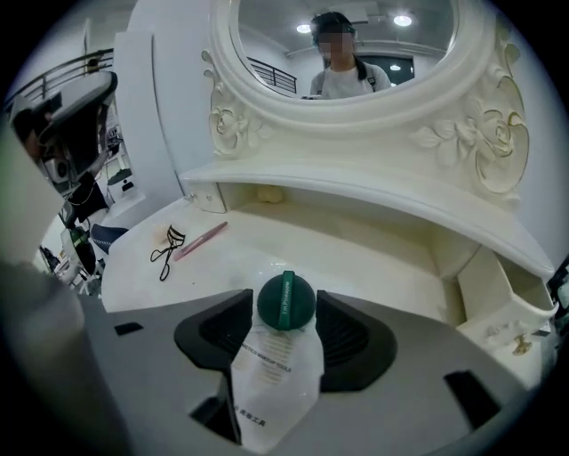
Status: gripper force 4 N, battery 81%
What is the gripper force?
The gripper force is 4 N.
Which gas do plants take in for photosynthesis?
carbon dioxide
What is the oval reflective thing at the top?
a mirror
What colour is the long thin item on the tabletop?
pink
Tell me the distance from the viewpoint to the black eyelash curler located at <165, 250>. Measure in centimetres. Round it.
~18 centimeters.
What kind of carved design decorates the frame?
floral
